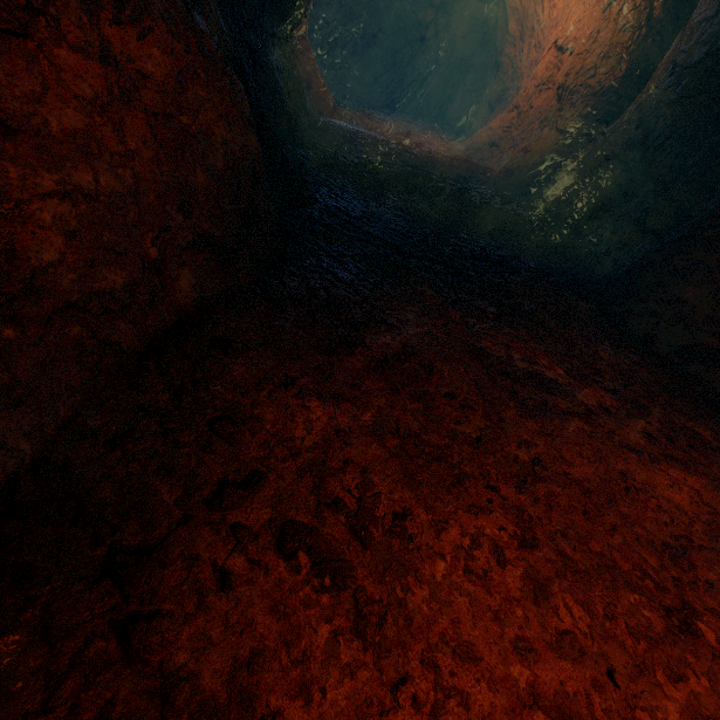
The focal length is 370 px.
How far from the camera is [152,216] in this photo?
162 centimetres

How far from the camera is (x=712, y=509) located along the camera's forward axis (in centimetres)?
193

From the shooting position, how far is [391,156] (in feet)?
21.8

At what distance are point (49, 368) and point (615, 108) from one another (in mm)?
8252

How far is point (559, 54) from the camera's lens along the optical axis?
7837mm

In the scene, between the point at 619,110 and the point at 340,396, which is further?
the point at 619,110

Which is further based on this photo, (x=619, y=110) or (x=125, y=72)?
(x=619, y=110)

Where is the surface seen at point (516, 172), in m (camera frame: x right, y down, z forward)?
(2.96, -3.53, 7.06)

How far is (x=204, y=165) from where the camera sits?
6.26ft

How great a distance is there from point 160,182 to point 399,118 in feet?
40.4

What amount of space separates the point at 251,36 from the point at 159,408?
14.2 ft

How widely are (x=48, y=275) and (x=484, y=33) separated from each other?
1542 cm

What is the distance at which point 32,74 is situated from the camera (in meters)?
1.17

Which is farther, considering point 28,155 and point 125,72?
point 125,72

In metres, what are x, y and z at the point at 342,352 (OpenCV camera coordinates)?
(-0.10, -0.04, 2.07)

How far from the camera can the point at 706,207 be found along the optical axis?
4018mm

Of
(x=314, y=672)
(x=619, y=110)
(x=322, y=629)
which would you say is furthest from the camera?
(x=619, y=110)

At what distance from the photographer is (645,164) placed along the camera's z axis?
508 cm

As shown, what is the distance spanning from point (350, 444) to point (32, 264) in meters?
1.29

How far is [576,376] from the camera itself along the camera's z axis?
264 centimetres

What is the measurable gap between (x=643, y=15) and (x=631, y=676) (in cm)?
845

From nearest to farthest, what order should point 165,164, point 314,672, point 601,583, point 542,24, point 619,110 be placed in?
point 314,672 → point 601,583 → point 165,164 → point 619,110 → point 542,24

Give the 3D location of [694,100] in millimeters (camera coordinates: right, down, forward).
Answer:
(3959, -3071, 4435)
